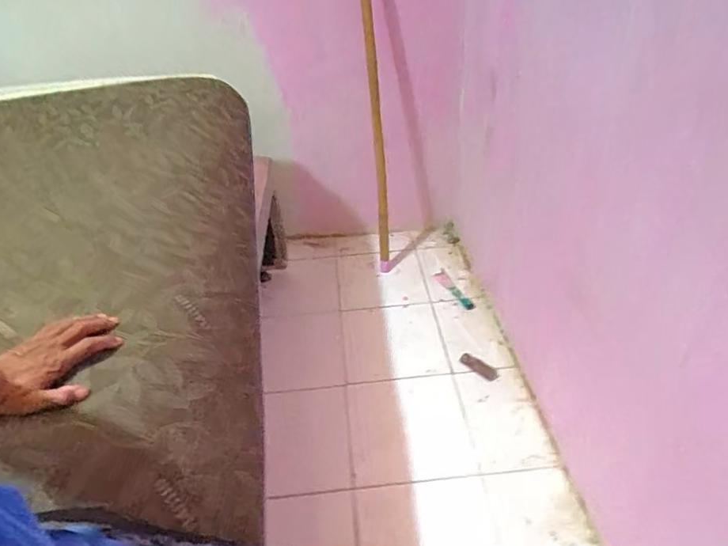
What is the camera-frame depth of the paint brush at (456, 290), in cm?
163.7
